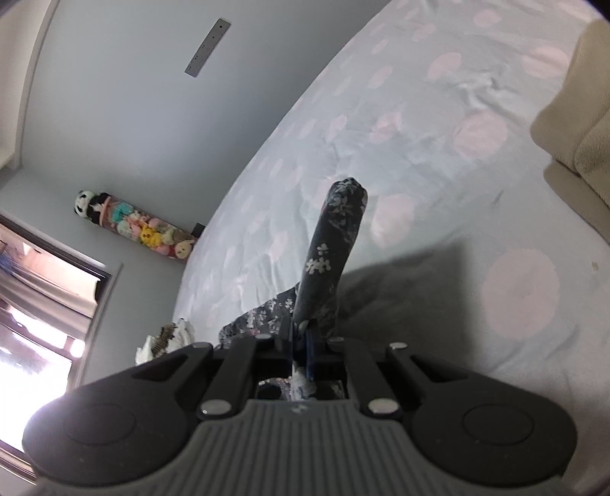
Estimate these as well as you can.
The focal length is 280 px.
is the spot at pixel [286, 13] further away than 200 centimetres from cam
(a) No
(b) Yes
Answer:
(a)
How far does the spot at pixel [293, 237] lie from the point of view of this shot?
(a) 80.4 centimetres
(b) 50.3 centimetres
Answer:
(b)
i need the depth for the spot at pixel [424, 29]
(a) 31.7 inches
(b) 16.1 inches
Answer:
(b)
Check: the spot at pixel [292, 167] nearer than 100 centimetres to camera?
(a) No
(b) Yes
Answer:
(b)
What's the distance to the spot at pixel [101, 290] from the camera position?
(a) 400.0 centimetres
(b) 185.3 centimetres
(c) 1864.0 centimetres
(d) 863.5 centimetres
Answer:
(b)
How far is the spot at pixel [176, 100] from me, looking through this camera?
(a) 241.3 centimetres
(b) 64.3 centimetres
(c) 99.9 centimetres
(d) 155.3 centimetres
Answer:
(d)
